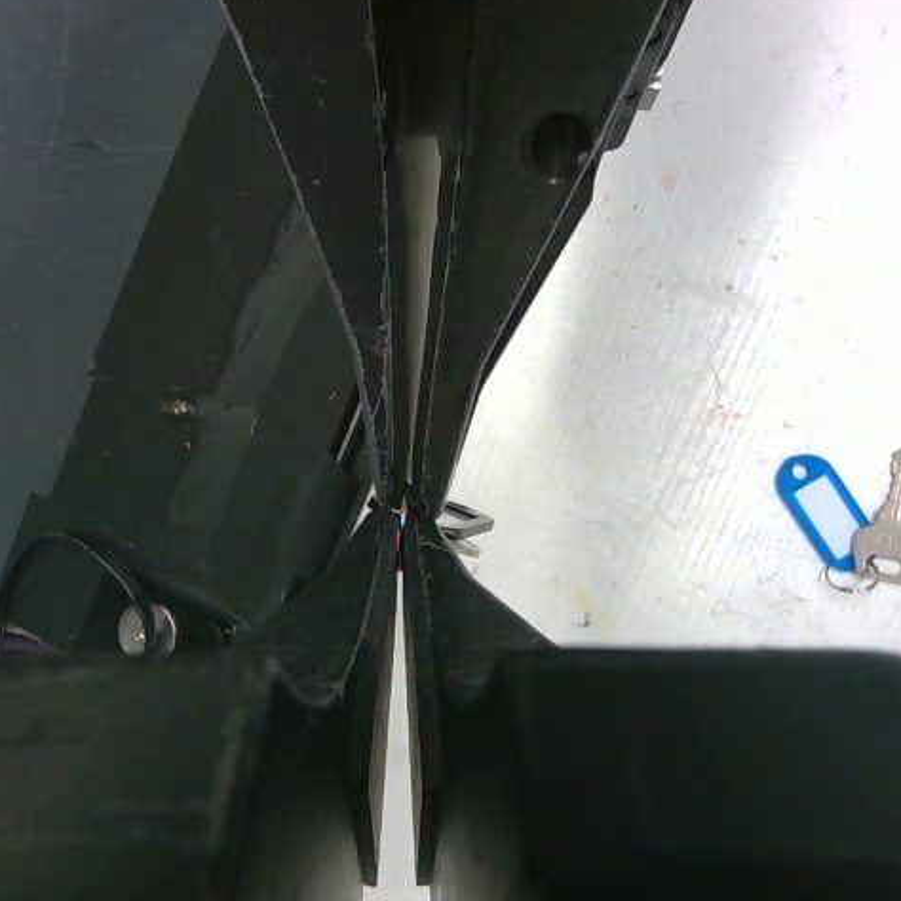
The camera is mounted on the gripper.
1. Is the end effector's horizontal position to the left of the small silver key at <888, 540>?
yes
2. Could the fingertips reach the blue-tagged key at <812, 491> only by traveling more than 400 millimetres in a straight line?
no
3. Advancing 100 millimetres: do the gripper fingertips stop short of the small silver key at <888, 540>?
no
